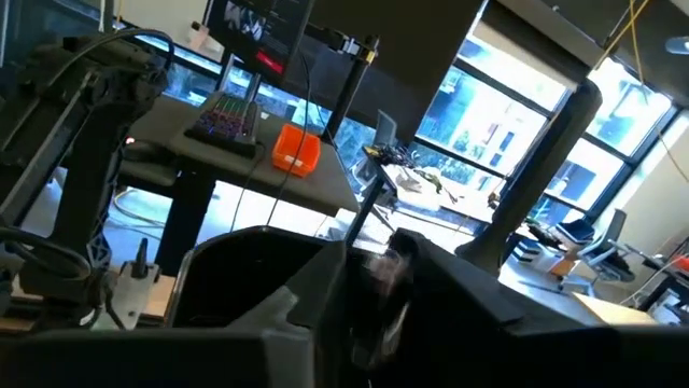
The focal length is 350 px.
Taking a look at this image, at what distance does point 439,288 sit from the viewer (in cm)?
8.3

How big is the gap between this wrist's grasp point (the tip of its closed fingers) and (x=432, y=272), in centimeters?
2.4

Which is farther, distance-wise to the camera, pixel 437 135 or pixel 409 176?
pixel 437 135

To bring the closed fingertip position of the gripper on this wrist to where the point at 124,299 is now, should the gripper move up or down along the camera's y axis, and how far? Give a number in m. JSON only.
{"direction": "down", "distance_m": 0.145}

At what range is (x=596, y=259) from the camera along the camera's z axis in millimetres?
4046

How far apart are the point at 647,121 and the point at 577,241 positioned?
158.6 centimetres

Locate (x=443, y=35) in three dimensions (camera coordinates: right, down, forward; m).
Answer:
(0.822, -1.427, 3.101)

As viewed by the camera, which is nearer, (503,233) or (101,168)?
(101,168)

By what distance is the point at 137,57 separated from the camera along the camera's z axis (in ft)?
1.20

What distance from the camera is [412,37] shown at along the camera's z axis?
10.048ft

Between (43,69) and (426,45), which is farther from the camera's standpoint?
(426,45)

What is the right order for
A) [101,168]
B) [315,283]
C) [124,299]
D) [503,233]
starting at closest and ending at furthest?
1. [315,283]
2. [101,168]
3. [124,299]
4. [503,233]

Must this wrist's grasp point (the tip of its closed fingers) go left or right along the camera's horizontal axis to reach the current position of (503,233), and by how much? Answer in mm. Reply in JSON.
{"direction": "right", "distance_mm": 725}

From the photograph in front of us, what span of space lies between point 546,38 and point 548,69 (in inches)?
11.90

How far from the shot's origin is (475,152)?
371.8 centimetres

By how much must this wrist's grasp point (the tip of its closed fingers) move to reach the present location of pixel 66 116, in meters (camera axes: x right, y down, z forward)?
(-0.249, -0.084, 0.179)

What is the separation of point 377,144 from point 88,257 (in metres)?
2.53

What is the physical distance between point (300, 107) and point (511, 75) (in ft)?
6.90

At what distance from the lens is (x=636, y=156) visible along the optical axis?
4.15 meters

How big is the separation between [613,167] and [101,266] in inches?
205.26

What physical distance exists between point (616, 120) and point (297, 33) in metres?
4.50

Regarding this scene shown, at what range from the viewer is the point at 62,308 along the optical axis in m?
0.44

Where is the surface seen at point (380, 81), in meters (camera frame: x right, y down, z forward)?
(0.270, -1.032, 3.172)

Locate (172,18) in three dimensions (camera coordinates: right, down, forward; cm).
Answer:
(-112.2, -110.8, 217.6)

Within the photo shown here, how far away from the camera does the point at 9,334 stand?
17.68 inches

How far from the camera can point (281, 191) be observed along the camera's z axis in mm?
795

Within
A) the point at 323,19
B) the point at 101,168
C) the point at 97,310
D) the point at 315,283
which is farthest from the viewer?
the point at 323,19
